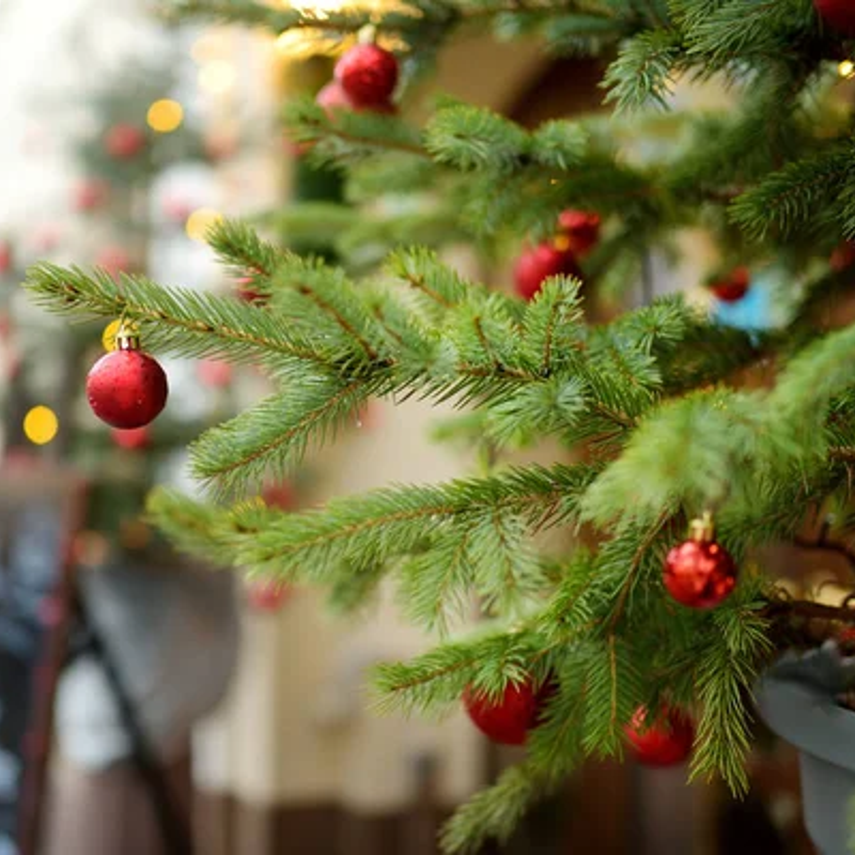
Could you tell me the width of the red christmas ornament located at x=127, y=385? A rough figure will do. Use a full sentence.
Side to side, the width of the red christmas ornament located at x=127, y=385 is about 63 mm.

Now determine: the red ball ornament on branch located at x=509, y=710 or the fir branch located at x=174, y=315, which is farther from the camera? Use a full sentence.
In terms of distance to the camera, between the red ball ornament on branch located at x=509, y=710 and the fir branch located at x=174, y=315 the larger belongs to the red ball ornament on branch.

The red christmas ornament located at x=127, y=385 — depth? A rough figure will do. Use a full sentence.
Looking through the camera, the red christmas ornament located at x=127, y=385 is about 856 mm away.

